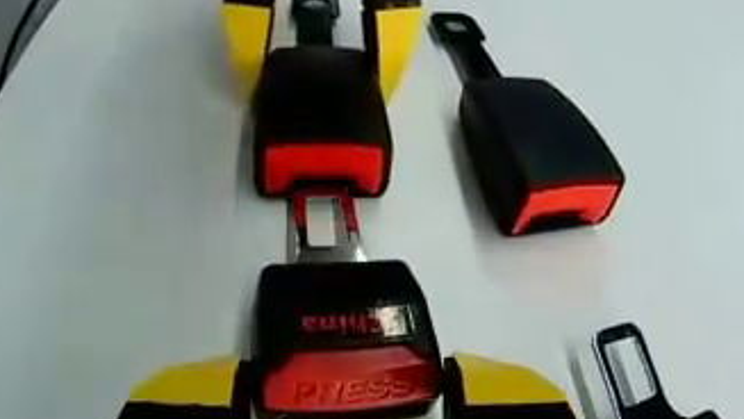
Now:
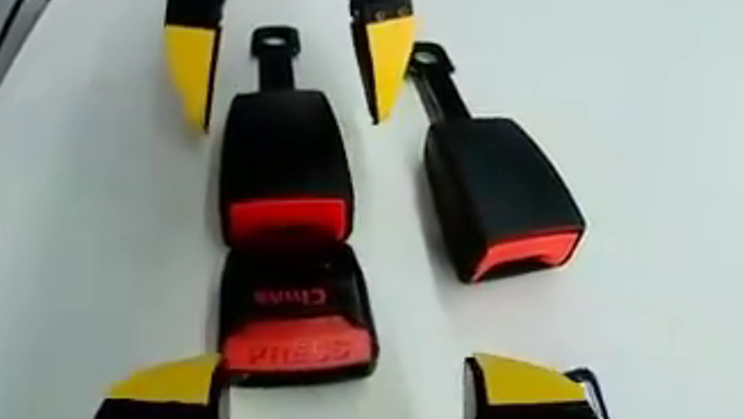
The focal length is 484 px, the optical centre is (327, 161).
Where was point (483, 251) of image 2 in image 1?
[523, 201]
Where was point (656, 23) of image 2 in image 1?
[678, 11]
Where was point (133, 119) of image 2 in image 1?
[165, 80]
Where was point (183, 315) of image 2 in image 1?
[214, 263]
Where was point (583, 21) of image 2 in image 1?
[608, 5]
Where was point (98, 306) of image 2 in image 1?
[125, 254]
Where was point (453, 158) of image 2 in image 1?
[491, 111]
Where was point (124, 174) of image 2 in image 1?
[155, 129]
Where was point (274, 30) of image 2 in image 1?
out of view
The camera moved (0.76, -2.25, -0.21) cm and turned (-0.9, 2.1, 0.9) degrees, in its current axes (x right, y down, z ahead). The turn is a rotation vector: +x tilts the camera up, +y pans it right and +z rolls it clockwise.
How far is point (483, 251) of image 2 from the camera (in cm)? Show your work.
Match in image 1: (523, 201)
Lens distortion: too large to triangulate
Depth by eye ≈ 16.5 cm
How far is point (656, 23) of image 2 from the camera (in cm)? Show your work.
Match in image 1: (678, 11)
Lens distortion: too large to triangulate
Depth by eye ≈ 35.3 cm
